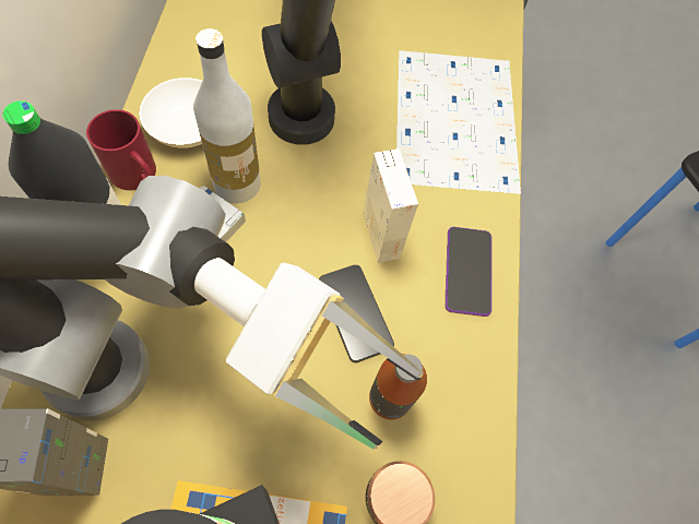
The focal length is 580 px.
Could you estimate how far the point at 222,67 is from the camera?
687 mm

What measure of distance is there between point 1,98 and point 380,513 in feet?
2.333

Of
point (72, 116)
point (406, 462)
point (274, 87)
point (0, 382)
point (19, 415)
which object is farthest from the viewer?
point (274, 87)

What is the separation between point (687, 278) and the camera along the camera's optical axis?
6.214 ft

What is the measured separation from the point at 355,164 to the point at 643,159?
1566 millimetres

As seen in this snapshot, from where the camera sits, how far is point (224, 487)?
2.410ft

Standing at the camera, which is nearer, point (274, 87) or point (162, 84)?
point (162, 84)

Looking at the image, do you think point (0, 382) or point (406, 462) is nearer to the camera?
point (406, 462)

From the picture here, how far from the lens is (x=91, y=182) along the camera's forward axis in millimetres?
675

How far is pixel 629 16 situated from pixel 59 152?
2.503 meters

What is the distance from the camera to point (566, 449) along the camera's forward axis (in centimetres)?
162.9

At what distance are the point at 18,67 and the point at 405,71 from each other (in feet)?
2.053

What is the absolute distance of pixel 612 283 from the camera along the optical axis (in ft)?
6.127

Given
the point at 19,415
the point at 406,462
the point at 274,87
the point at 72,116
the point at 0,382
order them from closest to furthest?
the point at 19,415 → the point at 406,462 → the point at 0,382 → the point at 72,116 → the point at 274,87

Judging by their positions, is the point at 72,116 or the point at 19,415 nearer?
the point at 19,415

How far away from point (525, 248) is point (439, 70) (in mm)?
983

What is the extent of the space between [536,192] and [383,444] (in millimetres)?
1454

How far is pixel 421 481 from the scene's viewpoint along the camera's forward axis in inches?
28.38

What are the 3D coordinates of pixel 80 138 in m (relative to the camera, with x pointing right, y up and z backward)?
(-0.310, 0.143, -0.663)

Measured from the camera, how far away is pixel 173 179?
0.619 metres

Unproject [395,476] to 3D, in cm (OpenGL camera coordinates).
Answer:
(5.8, -26.9, -72.1)

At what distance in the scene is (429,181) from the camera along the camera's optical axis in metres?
0.958

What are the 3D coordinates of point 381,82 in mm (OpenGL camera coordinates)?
(58, 326, -1044)
